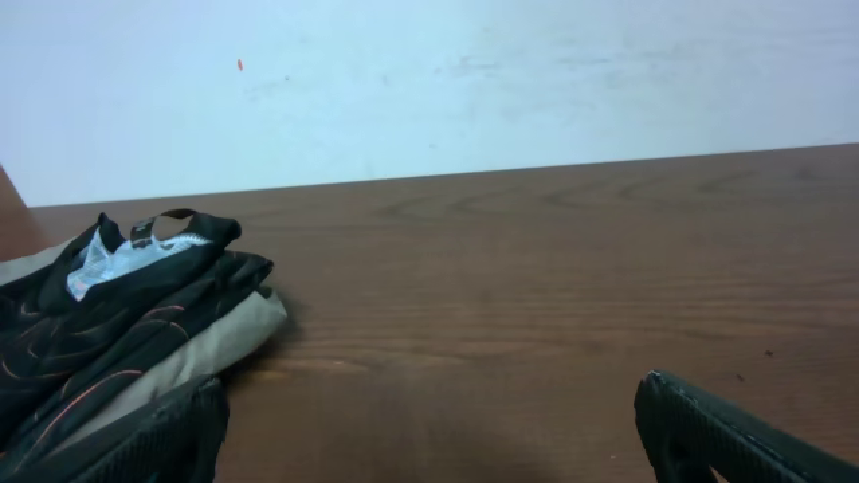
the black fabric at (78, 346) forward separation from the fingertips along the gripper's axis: 11.0 centimeters
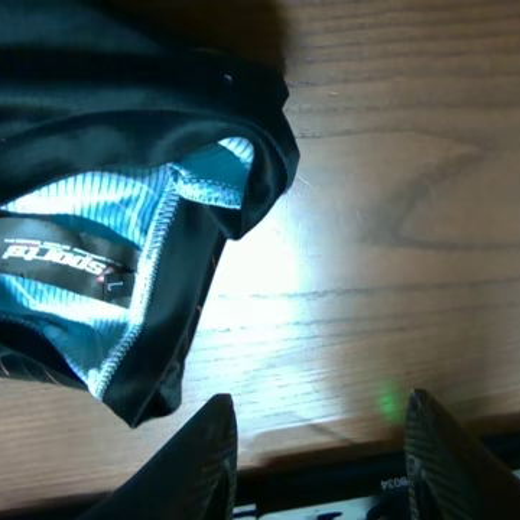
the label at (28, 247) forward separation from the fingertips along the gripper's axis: 6.9 centimeters
